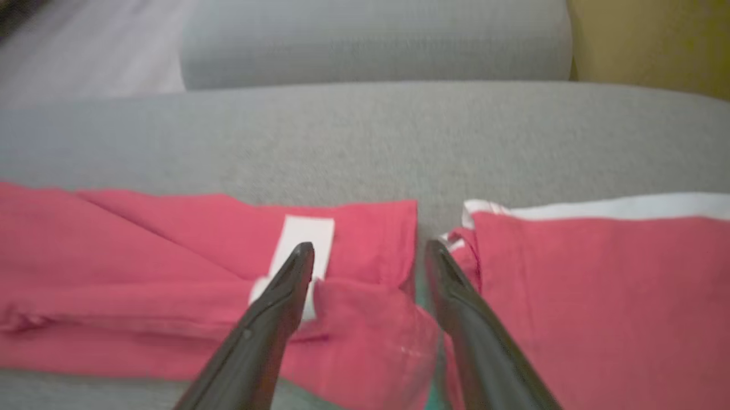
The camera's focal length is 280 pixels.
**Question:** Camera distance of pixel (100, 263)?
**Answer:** 0.166 m

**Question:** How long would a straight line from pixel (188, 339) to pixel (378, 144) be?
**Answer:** 0.185 m

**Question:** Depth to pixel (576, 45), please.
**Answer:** 0.370 m

